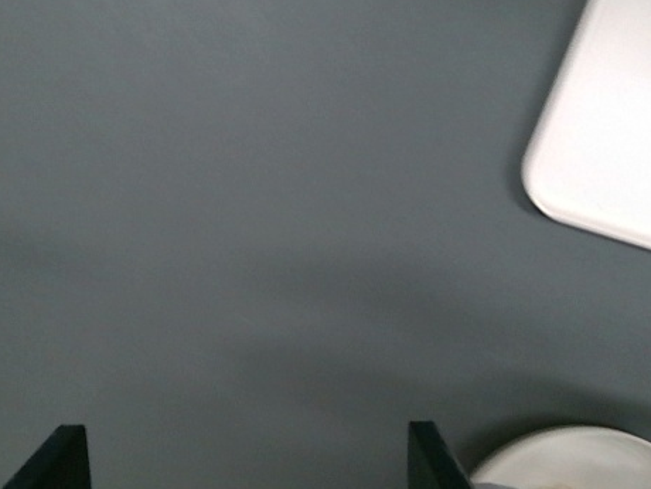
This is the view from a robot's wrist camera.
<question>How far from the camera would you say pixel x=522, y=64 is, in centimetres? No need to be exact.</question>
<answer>Around 39 cm</answer>
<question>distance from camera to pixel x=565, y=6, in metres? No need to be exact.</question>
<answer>Around 0.38 m</answer>
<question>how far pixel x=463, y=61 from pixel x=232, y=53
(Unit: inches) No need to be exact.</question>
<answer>Around 6 in</answer>
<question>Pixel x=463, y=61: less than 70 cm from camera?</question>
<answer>Yep</answer>
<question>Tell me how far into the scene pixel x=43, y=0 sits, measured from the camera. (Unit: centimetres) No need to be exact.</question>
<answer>Around 37 cm</answer>
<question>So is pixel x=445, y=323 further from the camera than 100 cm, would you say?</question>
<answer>Nope</answer>
